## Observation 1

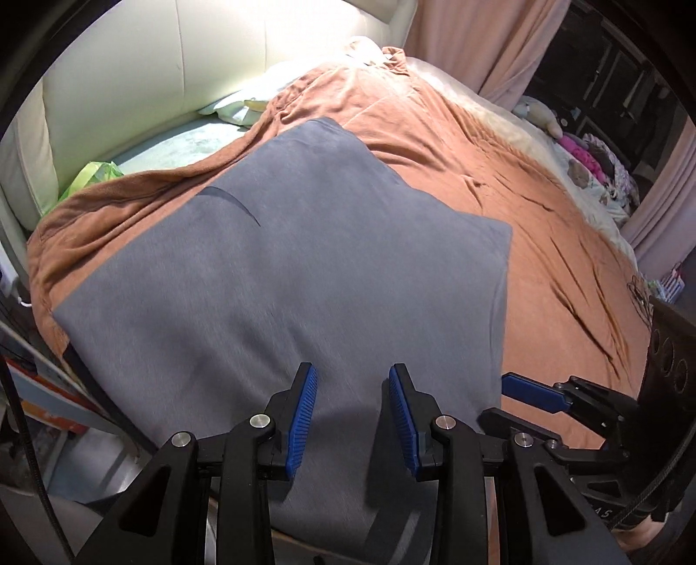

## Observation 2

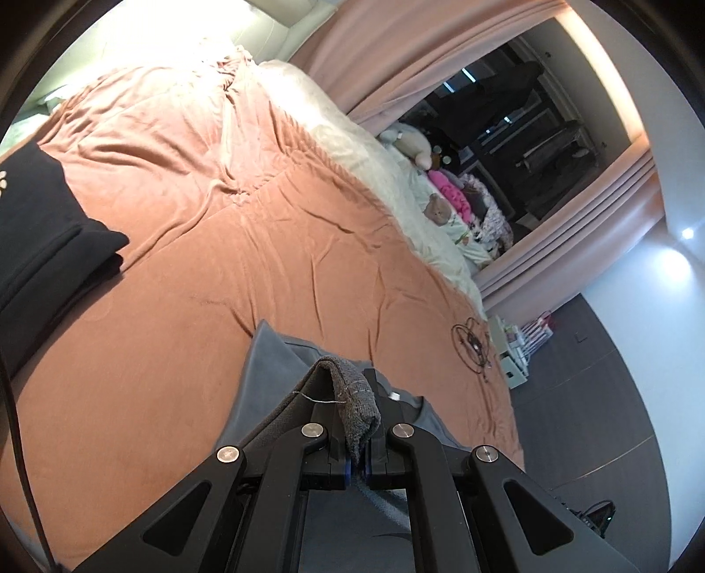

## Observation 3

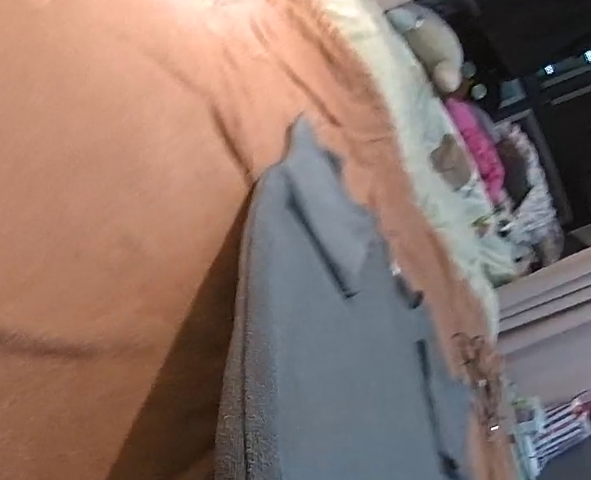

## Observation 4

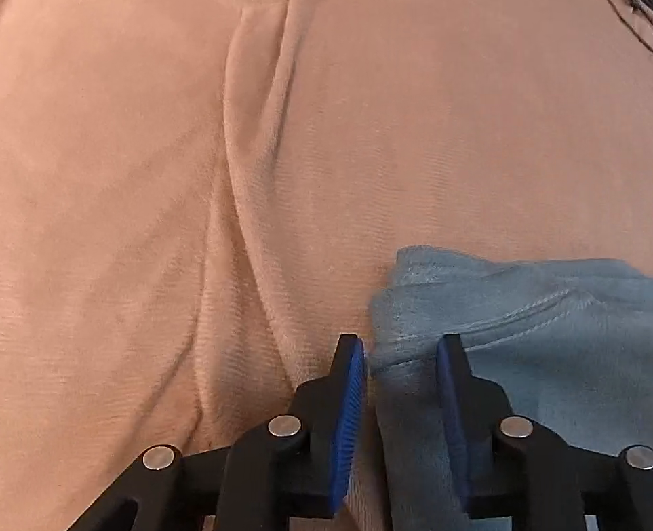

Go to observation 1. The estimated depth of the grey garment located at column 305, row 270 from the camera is 0.158 m.
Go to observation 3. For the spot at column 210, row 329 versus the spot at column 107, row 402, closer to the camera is the spot at column 107, row 402.
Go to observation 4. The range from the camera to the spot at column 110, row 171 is 0.132 m.
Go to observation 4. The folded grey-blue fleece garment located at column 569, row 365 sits 0.137 m from the camera.
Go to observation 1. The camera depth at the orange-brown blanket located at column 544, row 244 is 0.450 m.
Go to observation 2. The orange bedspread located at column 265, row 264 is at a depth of 0.450 m.
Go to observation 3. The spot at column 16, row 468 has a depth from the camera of 0.138 m.
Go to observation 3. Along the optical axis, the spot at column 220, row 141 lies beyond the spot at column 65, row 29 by 0.128 m.
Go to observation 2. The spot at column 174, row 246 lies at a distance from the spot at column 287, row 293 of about 0.207 m.
